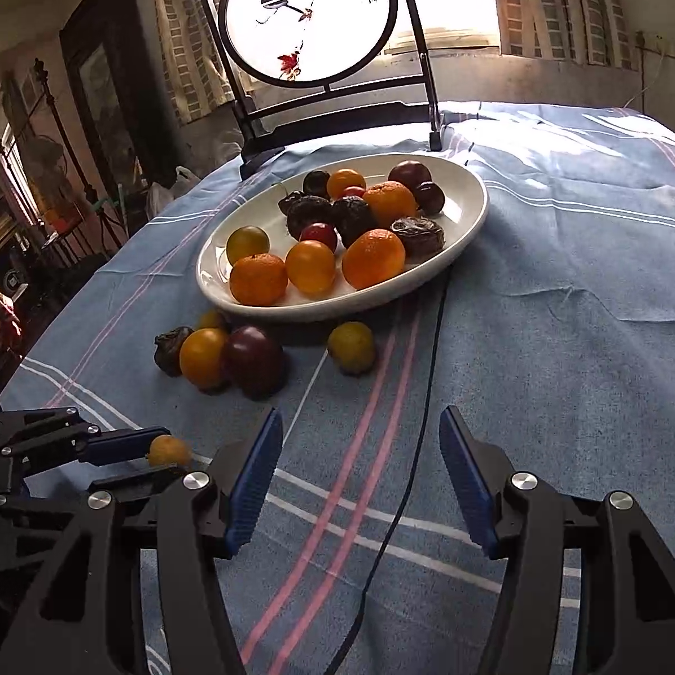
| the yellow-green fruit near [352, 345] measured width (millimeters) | 25 |
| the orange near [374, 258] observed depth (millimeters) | 213 |
